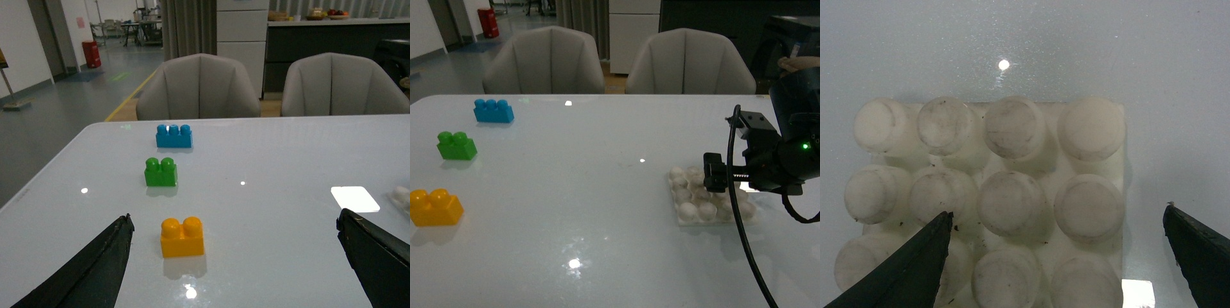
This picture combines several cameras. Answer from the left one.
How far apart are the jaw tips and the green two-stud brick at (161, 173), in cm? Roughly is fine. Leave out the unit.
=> 44
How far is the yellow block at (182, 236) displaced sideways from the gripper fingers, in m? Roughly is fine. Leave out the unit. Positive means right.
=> -0.04
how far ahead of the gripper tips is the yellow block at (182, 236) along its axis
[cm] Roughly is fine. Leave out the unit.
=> 19
